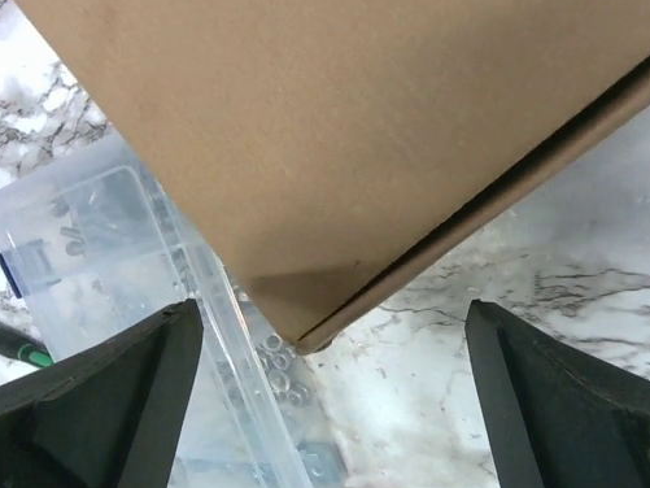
Tell me which of point [488, 375] and point [231, 336] sits nearer to the lens.
Point [488, 375], by the look of it.
Can you tell how far point [645, 413] is from the camera (m)? A rough figure will do.
The depth is 0.06 m.
Depth reading at point [61, 51] (m)? A rough figure will do.
Maybe 0.17 m.
How much distance separates the camera from point [306, 103] (m)? A rough figure will do.
0.14 m.
Guess how far point [632, 123] is from the lens. Measure in m. A rough figure will do.
Its depth is about 0.15 m.
Are the camera and point [304, 131] separated by more than 0.1 m?
Yes
